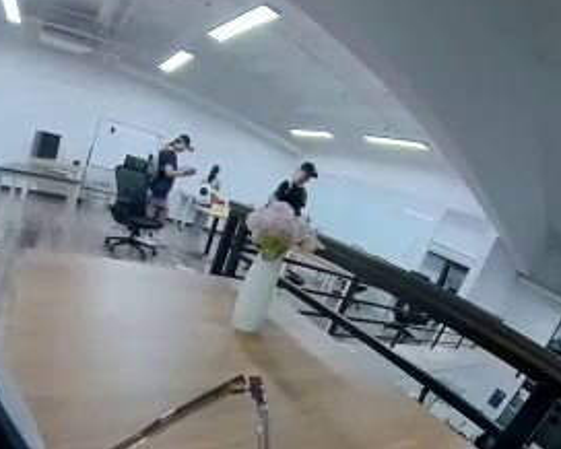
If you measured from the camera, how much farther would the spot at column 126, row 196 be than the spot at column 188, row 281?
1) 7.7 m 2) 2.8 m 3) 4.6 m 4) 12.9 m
2
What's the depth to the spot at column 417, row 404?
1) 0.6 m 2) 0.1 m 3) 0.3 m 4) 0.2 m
1
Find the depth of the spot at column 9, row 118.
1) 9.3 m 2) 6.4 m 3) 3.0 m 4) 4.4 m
4
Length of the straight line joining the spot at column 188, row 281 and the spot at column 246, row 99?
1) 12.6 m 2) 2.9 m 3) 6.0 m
3
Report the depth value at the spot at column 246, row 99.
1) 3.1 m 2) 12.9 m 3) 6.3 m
3
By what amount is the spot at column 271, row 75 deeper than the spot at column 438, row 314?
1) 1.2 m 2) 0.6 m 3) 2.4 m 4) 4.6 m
4
